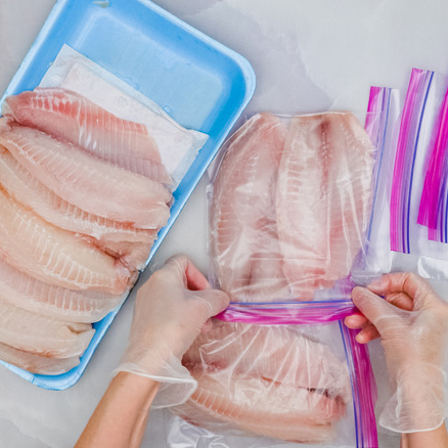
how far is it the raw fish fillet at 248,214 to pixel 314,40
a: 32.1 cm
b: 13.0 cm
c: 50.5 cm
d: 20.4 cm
d
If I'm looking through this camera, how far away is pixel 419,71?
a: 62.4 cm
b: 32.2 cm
a
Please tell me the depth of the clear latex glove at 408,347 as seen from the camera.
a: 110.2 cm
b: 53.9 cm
b
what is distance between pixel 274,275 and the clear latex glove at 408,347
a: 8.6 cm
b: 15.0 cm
b
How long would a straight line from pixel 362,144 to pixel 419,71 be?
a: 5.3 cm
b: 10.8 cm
b
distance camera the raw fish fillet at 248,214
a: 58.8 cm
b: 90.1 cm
a
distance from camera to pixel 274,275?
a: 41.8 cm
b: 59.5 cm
b
